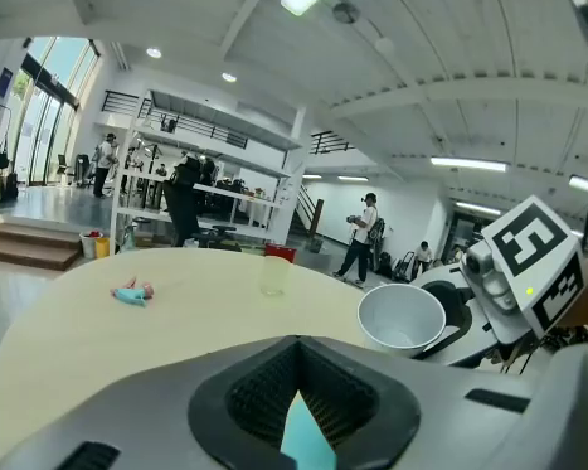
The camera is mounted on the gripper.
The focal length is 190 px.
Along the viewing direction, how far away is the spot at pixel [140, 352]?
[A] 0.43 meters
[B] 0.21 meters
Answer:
[B]
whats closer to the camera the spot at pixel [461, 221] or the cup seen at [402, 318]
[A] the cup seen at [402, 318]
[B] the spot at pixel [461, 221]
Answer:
[A]
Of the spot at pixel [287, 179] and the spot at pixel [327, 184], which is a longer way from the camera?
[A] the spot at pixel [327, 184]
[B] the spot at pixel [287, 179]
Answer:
[A]
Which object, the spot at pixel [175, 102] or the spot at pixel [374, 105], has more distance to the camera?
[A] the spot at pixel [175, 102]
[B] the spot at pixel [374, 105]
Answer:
[B]
